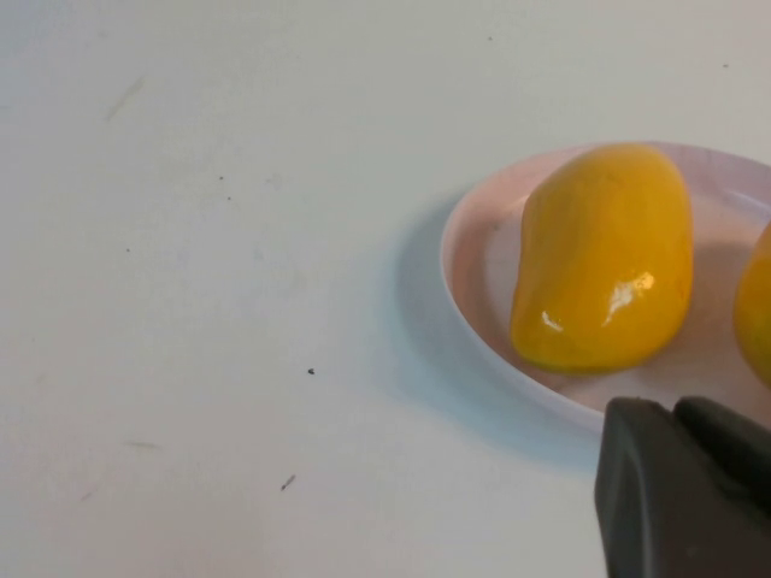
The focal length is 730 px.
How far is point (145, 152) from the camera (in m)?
0.405
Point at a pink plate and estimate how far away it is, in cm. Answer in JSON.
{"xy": [702, 364], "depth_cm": 28.2}
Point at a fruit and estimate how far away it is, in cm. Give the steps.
Location: (606, 259)
Edge pixels: (522, 249), (692, 268)
Size in the image = sqrt((692 - 522)^2 + (268 - 249)^2) = 171 px
Actual size: about 6.0 cm
Depth = focal length * actual size / size in the image = 730 * 6.0 / 171 = 25.6 cm
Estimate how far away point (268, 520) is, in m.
0.238
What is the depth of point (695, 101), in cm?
43.4
